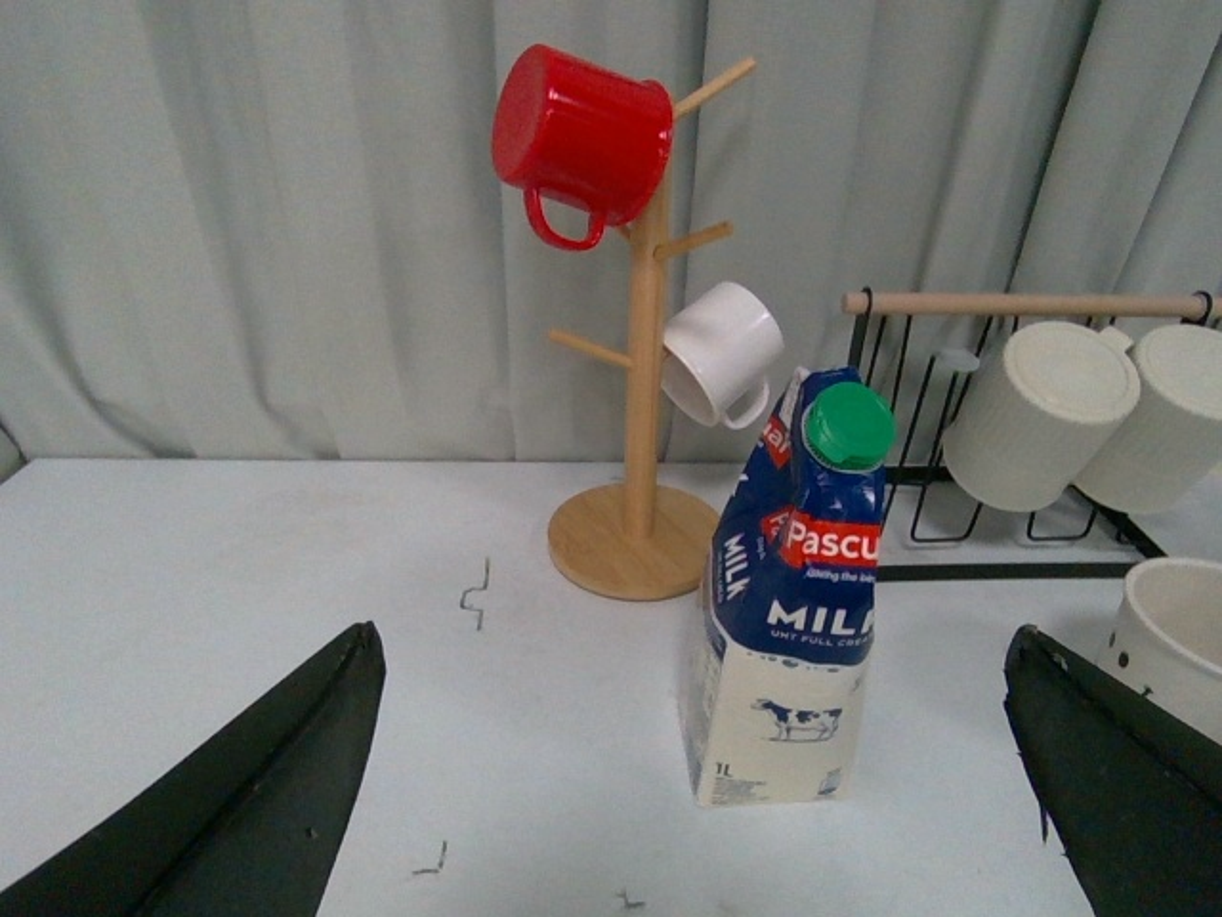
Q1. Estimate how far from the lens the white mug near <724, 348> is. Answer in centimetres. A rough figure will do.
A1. 46 cm

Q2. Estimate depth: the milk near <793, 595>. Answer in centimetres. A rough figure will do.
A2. 28 cm

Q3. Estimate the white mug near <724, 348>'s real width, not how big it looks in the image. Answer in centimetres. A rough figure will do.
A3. 7 cm

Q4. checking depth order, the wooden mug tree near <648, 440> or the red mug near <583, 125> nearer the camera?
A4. The red mug

